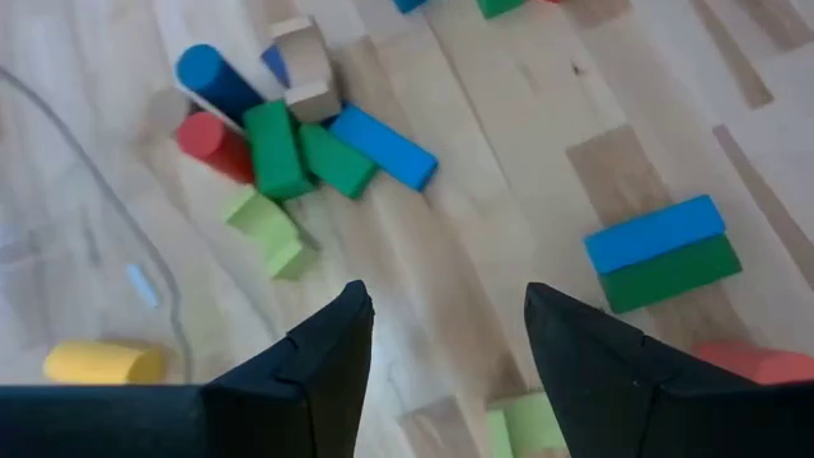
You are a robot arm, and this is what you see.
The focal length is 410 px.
After a quarter turn to the right, which edge would the blue bar at (656, 234) be closer to, the bottom or top?
Bottom

Viewing the camera frame correctly, on which side of the gripper is the blue bar at (656, 234), right or left?
Right

